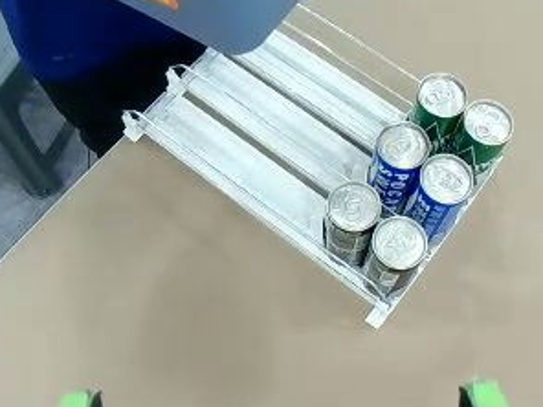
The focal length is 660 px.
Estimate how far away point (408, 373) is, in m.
0.676
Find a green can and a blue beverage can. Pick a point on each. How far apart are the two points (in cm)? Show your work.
Green can: at (487, 125), depth ≈ 62.6 cm
Blue beverage can: at (446, 175), depth ≈ 60.6 cm
Difference across the image ≈ 6.9 cm
Depth difference = 62.6 − 60.6 = 2.0 cm
Total distance = √(difference across the image² + depth difference²) = √(6.9² + 2.0²) = 7.2 cm
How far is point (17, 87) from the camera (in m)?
1.441
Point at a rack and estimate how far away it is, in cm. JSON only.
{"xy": [274, 123], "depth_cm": 78.6}
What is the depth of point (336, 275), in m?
0.714
